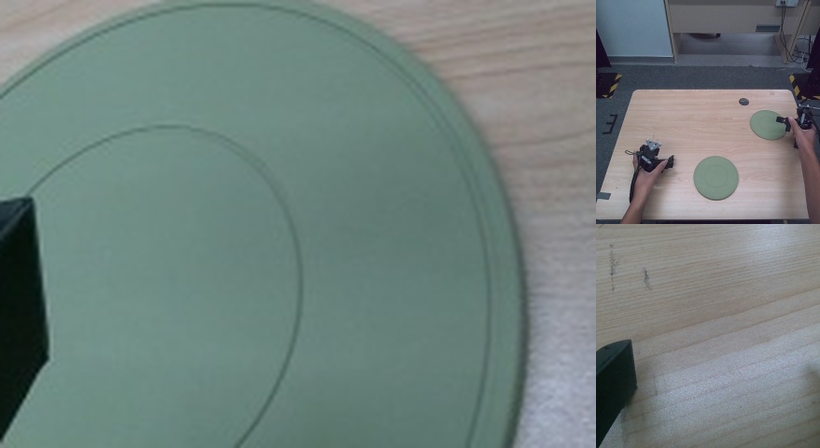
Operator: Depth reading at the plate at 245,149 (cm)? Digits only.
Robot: 15
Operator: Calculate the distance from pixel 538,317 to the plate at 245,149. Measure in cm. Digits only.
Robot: 7
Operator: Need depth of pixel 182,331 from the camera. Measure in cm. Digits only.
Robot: 14
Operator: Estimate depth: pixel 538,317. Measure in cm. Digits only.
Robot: 13
